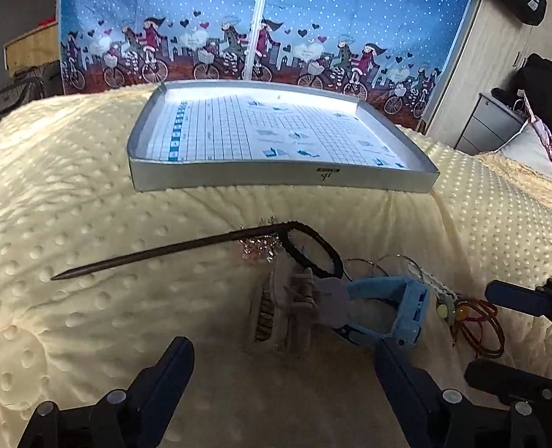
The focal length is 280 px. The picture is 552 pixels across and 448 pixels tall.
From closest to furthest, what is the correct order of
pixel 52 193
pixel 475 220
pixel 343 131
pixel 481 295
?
pixel 52 193 → pixel 481 295 → pixel 475 220 → pixel 343 131

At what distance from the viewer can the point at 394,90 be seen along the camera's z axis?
93.9 cm

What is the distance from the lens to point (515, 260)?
0.892 feet

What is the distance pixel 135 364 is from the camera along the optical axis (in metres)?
0.112

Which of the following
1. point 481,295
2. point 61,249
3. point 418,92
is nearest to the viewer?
point 61,249

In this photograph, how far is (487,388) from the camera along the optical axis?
0.089 metres

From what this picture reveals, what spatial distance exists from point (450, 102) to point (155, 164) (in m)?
1.326

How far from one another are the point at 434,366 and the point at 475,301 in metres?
0.098

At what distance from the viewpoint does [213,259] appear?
0.185m

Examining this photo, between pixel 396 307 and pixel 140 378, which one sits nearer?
pixel 140 378

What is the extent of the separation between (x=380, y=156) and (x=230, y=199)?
23.6cm

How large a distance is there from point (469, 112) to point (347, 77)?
688 millimetres

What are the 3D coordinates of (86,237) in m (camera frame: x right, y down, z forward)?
(-0.135, 0.004, 0.162)

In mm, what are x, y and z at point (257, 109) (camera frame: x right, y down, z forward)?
(-28, -174, 392)

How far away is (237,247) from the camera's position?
19.9 centimetres

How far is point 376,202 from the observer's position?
280 millimetres

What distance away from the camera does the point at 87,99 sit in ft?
1.181

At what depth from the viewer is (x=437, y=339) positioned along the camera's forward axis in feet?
0.551

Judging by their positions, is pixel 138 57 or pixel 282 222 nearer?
pixel 282 222

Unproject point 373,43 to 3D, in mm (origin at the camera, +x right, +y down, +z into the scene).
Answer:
(330, -657, 780)

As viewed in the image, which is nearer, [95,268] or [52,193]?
[95,268]

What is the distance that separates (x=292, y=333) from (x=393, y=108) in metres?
1.133

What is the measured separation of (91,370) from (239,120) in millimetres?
331
